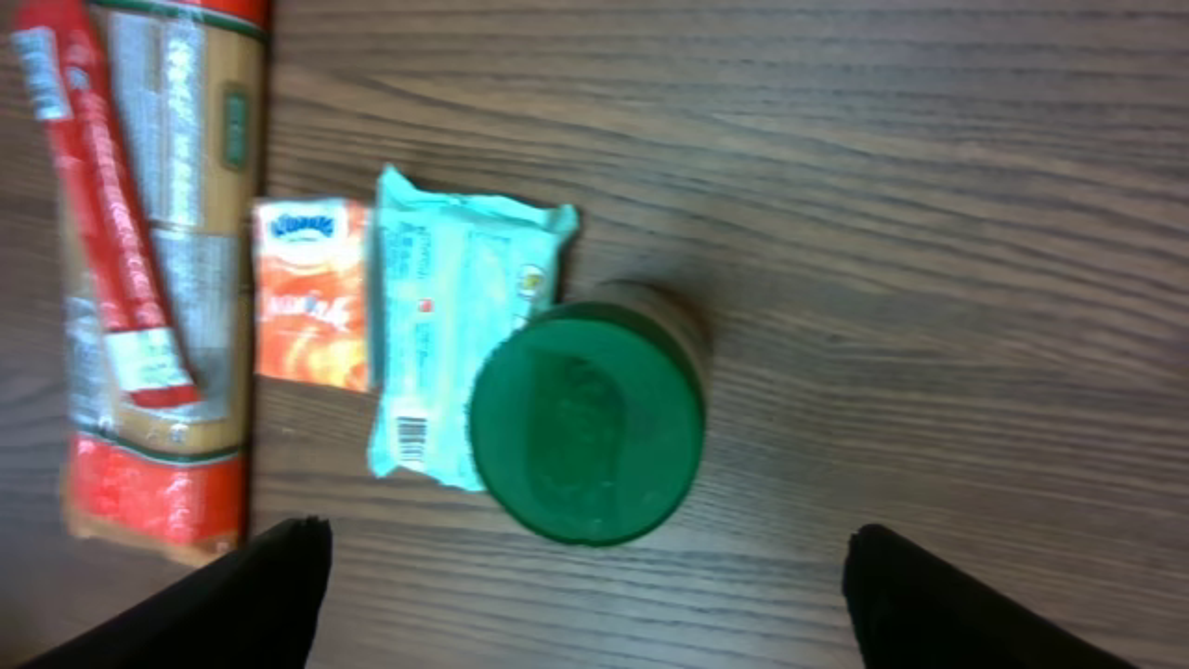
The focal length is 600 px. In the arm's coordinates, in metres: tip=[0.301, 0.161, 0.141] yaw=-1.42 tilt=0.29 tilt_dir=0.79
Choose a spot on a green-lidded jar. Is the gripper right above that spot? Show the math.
Green-lidded jar: at (587, 400)
Going straight down, the gripper lands at: (634, 418)
Offset right in the image ≈ -0.013 m
Offset up in the image ≈ 0.004 m
Image right, in the arm's axes = (cos(yaw), sin(yaw)) = (cos(-1.42), sin(-1.42)) = (0.150, -0.989)
Image up, in the arm's axes = (-sin(yaw), cos(yaw)) = (0.989, 0.150)
Move = offset right · image right + offset up · image up = -0.013 · (0.150, -0.989) + 0.004 · (0.989, 0.150) = (0.002, 0.013) m
Goal = tip + move = (0.301, 0.161) + (0.002, 0.013) = (0.303, 0.174) m
Length of the move = √(0.002² + 0.013²) = 0.013 m
Lined up (within 0.02 m)? 0.013 < 0.02, so yes
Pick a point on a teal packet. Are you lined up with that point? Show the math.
Teal packet: at (465, 251)
Going straight down, the gripper lands at: (634, 418)
Offset right in the image ≈ -0.068 m
Offset up in the image ≈ 0.039 m
Image right, in the arm's axes = (cos(yaw), sin(yaw)) = (cos(-1.42), sin(-1.42)) = (0.150, -0.989)
Image up, in the arm's axes = (-sin(yaw), cos(yaw)) = (0.989, 0.150)
Move = offset right · image right + offset up · image up = -0.068 · (0.150, -0.989) + 0.039 · (0.989, 0.150) = (0.028, 0.073) m
Goal = tip + move = (0.301, 0.161) + (0.028, 0.073) = (0.329, 0.234) m
Length of the move = √(0.028² + 0.073²) = 0.078 m
Lined up (within 0.02 m)? 0.078 ≥ 0.02, so no
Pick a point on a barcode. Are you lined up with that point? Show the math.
Barcode: at (411, 426)
Going straight down, the gripper lands at: (634, 418)
Offset right in the image ≈ -0.097 m
Offset up in the image ≈ -0.032 m
Image right, in the arm's axes = (cos(yaw), sin(yaw)) = (cos(-1.42), sin(-1.42)) = (0.150, -0.989)
Image up, in the arm's axes = (-sin(yaw), cos(yaw)) = (0.989, 0.150)
Move = offset right · image right + offset up · image up = -0.097 · (0.150, -0.989) + (-0.032) · (0.989, 0.150) = (-0.046, 0.091) m
Goal = tip + move = (0.301, 0.161) + (-0.046, 0.091) = (0.255, 0.252) m
Length of the move = √((-0.046)² + 0.091²) = 0.102 m
Lined up (within 0.02 m)? 0.102 ≥ 0.02, so no
